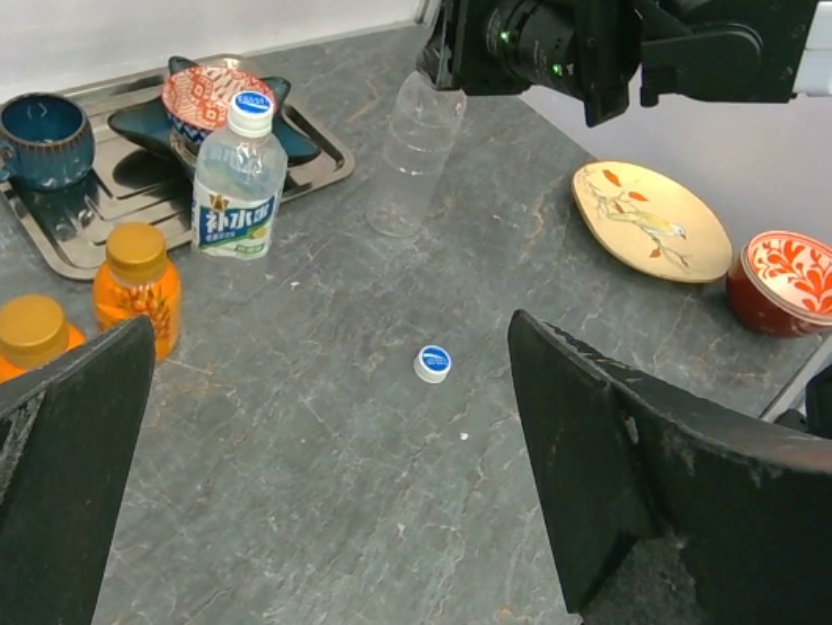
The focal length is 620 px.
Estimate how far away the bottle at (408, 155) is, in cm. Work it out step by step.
Physical size ~ 5.9 cm
Edge pixels: (385, 147), (443, 168)
Apparent size = sqrt((443 - 385)**2 + (168 - 147)**2) = 62 px
Depth = focal length * physical size / apparent size = 620 * 5.9 / 62 = 59.0 cm
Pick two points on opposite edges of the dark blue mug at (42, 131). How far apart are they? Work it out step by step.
Physical size ~ 9.2 cm
Edge pixels: (29, 186), (51, 95)
Apparent size = sqrt((51 - 29)**2 + (186 - 95)**2) = 94 px
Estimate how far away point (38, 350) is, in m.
0.36
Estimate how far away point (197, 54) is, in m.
0.81
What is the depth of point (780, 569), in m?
0.06
